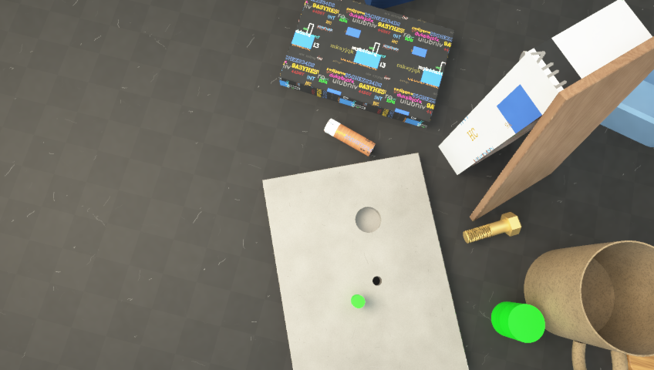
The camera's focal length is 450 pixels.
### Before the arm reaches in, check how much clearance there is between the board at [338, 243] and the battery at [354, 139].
0.6 centimetres.

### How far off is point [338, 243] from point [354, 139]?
9.9 centimetres.

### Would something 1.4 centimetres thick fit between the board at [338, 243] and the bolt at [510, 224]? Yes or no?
Yes.

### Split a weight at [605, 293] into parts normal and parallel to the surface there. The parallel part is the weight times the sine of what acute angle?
0 deg.

